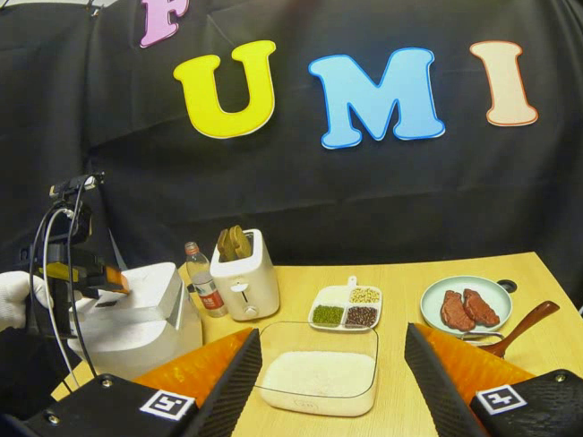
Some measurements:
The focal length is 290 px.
<question>Which one is farther, camera-wise: the point at (506, 211) or the point at (360, 329)?</question>
<answer>The point at (506, 211)</answer>
<question>How far off is the point at (204, 237) from the point at (360, 329)?</question>
<answer>Approximately 62.0 cm</answer>
<question>Let me know the depth of the point at (450, 64).</question>
<answer>Approximately 58.7 cm</answer>
<question>In this picture, how far from the camera is the point at (578, 251)?</question>
<answer>Approximately 57.4 cm</answer>
<question>how far away is the point at (538, 52) from the camera in this shot</question>
<answer>Approximately 46.9 cm</answer>
<question>Can you tell how far the point at (335, 336) is from the camera?</question>
<answer>Approximately 53.2 cm</answer>
